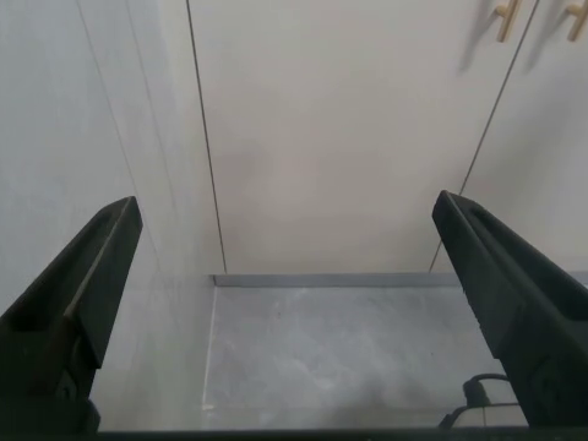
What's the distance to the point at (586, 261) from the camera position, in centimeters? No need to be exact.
~84 cm
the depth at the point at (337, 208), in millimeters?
~679 mm
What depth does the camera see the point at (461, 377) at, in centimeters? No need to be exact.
~77 cm
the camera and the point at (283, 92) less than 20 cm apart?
No
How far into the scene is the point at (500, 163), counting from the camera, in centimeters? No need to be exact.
~64 cm
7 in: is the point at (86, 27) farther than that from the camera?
Yes
